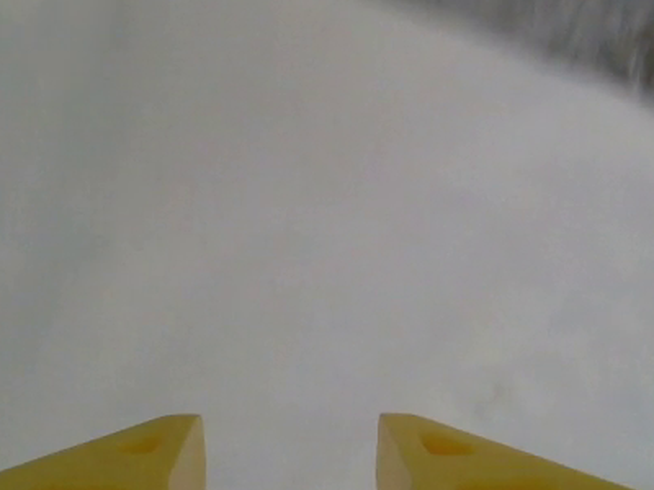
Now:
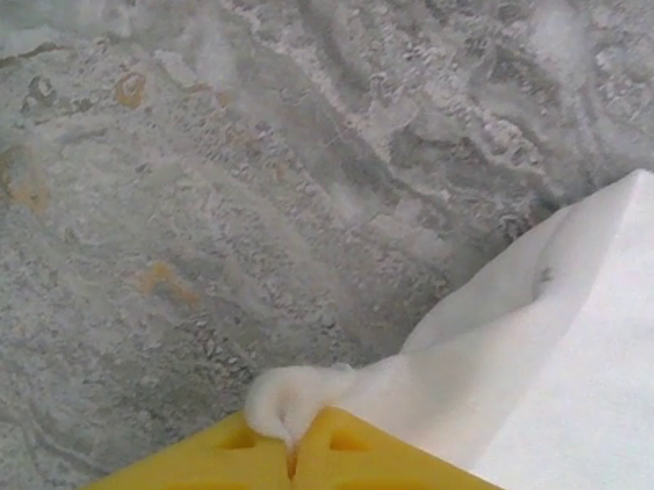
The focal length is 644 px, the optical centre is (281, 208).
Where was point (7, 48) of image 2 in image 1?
out of view
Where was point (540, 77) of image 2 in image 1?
out of view
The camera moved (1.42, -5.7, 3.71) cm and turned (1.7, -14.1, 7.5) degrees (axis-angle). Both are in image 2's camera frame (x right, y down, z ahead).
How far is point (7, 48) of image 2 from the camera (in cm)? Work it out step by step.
Match in image 1: out of view, so can't triangulate
Estimated depth ≈ 15.4 cm
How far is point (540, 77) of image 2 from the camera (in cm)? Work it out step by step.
Match in image 1: out of view, so can't triangulate
Estimated depth ≈ 16.6 cm
